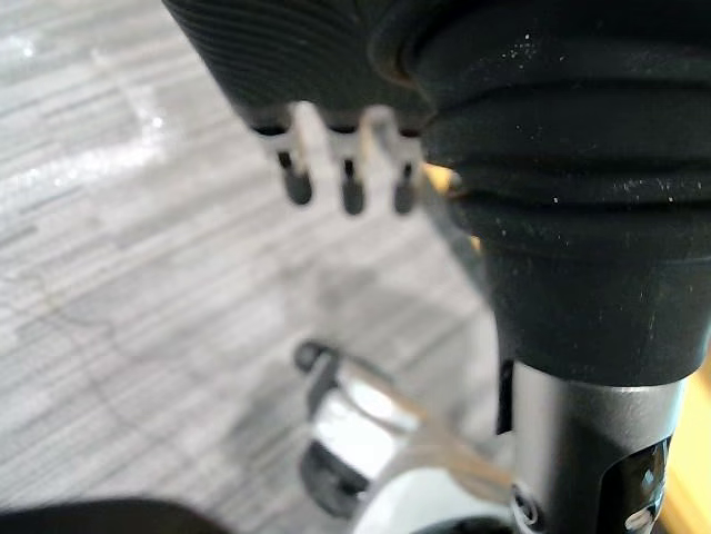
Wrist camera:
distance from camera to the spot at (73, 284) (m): 0.526
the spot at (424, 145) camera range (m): 0.081
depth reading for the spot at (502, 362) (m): 0.086
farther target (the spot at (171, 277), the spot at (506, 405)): spot at (171, 277)
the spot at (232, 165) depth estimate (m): 0.610
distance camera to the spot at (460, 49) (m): 0.056
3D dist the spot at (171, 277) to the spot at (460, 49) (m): 0.605
